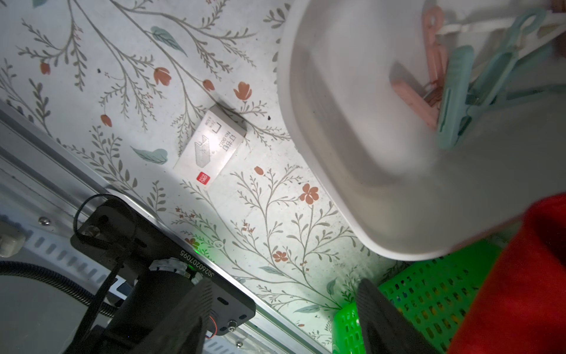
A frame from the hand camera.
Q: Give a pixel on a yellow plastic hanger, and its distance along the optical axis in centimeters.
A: I can't see the yellow plastic hanger here.
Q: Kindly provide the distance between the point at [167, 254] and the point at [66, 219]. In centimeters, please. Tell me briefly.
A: Looks like 9.6 cm.
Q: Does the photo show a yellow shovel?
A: No.
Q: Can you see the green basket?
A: Yes.
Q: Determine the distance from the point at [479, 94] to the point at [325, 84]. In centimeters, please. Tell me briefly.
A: It comes to 9.8 cm.
